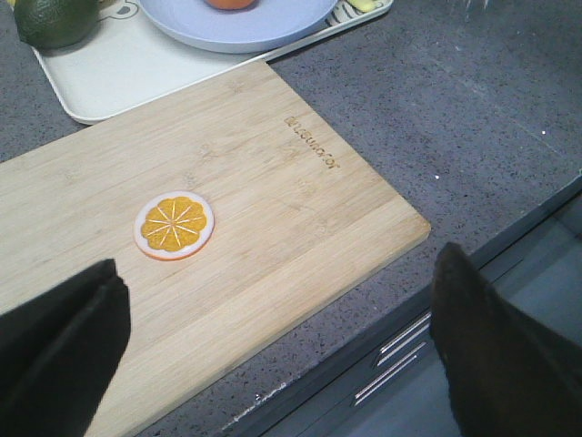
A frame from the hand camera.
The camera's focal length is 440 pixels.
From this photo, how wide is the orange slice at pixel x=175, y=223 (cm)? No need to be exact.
6 cm
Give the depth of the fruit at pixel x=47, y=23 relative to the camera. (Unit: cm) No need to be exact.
43 cm
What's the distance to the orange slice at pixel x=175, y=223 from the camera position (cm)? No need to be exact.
33 cm
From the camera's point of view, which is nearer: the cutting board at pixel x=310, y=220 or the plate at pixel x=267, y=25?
the cutting board
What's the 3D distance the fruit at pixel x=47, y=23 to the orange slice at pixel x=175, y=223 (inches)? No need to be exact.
10 in
